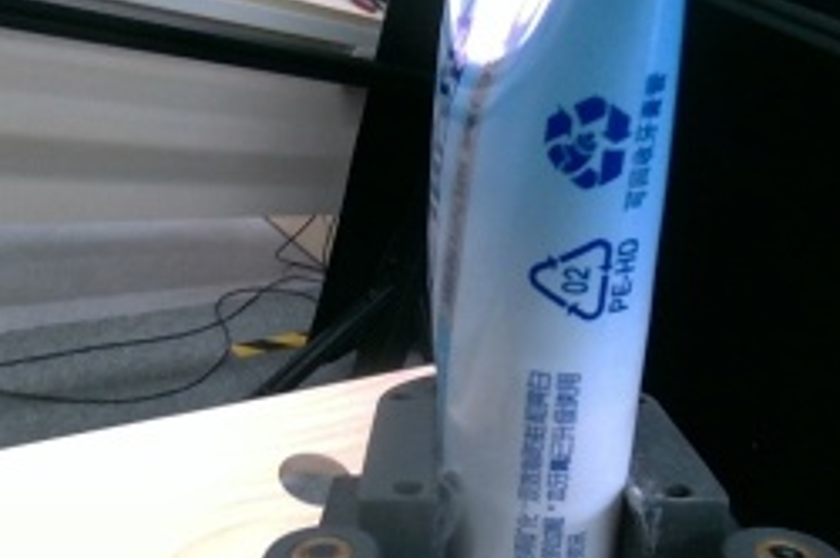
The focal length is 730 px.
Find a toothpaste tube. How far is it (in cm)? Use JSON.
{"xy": [559, 58], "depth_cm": 6.6}
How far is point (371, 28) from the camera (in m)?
1.509
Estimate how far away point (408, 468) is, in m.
0.082
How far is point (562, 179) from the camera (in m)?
0.070
